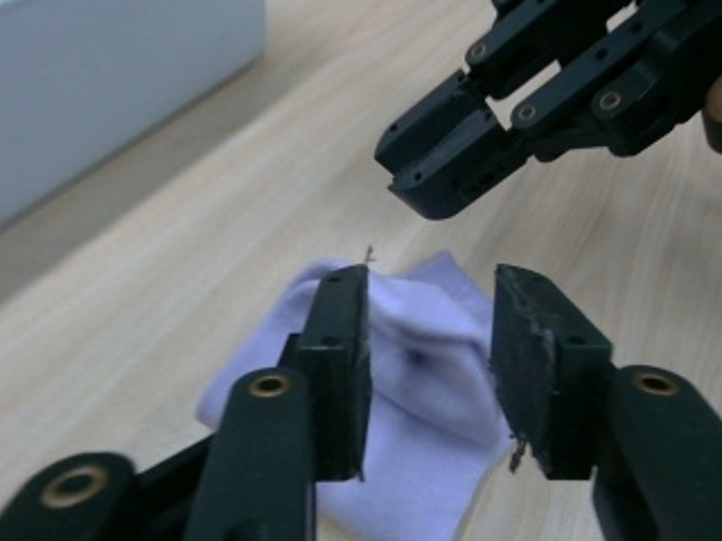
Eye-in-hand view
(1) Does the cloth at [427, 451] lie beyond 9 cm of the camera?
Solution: Yes
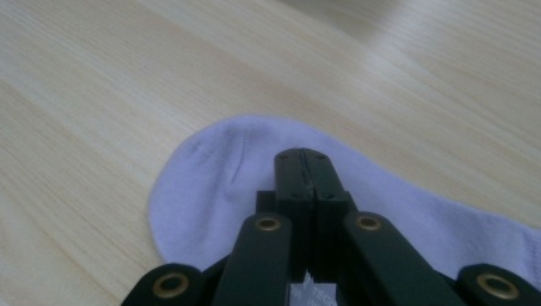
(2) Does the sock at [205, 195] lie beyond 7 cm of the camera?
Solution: Yes
